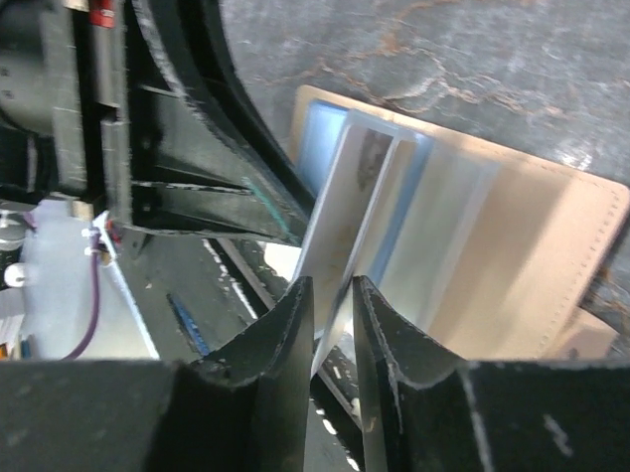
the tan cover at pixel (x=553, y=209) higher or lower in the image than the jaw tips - higher
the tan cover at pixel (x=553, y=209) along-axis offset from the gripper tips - 19 millimetres
